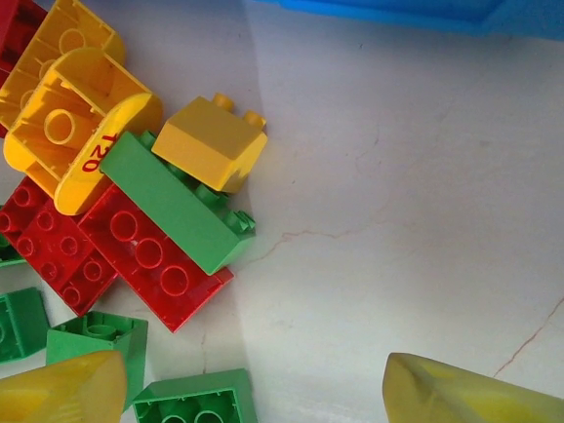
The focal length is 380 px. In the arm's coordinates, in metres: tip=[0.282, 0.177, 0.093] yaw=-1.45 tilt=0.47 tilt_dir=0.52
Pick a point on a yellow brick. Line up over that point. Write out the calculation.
Yellow brick: at (216, 145)
Spot straight below the gripper: (288, 302)
Gap right in the image ≈ -0.024 m
Gap up in the image ≈ 0.064 m
Image right, in the arm's axes = (cos(yaw), sin(yaw)) = (cos(-1.45), sin(-1.45)) = (0.121, -0.993)
Image up, in the arm's axes = (-sin(yaw), cos(yaw)) = (0.993, 0.121)
Move = gap right × image right + gap up × image up = -0.024 × (0.121, -0.993) + 0.064 × (0.993, 0.121) = (0.061, 0.032) m
Goal = tip + move = (0.282, 0.177) + (0.061, 0.032) = (0.343, 0.209) m
Distance to move = √(0.061² + 0.032²) = 0.069 m
Lined up before the move (within 0.02 m)? 0.069 ≥ 0.02, so no
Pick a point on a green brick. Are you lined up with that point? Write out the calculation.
Green brick: at (198, 419)
Spot straight below the gripper: (288, 302)
Gap right in the image ≈ -0.036 m
Gap up in the image ≈ -0.047 m
Image right, in the arm's axes = (cos(yaw), sin(yaw)) = (cos(-1.45), sin(-1.45)) = (0.121, -0.993)
Image up, in the arm's axes = (-sin(yaw), cos(yaw)) = (0.993, 0.121)
Move = gap right × image right + gap up × image up = -0.036 × (0.121, -0.993) + (-0.047) × (0.993, 0.121) = (-0.051, 0.030) m
Goal = tip + move = (0.282, 0.177) + (-0.051, 0.030) = (0.231, 0.207) m
Distance to move = √((-0.051)² + 0.030²) = 0.059 m
Lined up (within 0.02 m)? 0.059 ≥ 0.02, so no
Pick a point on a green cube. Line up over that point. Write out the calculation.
Green cube: at (97, 336)
Spot straight below the gripper: (288, 302)
Gap right in the image ≈ -0.080 m
Gap up in the image ≈ -0.013 m
Image right, in the arm's axes = (cos(yaw), sin(yaw)) = (cos(-1.45), sin(-1.45)) = (0.121, -0.993)
Image up, in the arm's axes = (-sin(yaw), cos(yaw)) = (0.993, 0.121)
Move = gap right × image right + gap up × image up = -0.080 × (0.121, -0.993) + (-0.013) × (0.993, 0.121) = (-0.023, 0.078) m
Goal = tip + move = (0.282, 0.177) + (-0.023, 0.078) = (0.259, 0.255) m
Distance to move = √((-0.023)² + 0.078²) = 0.081 m
Lined up before the move (within 0.02 m)? 0.081 ≥ 0.02, so no
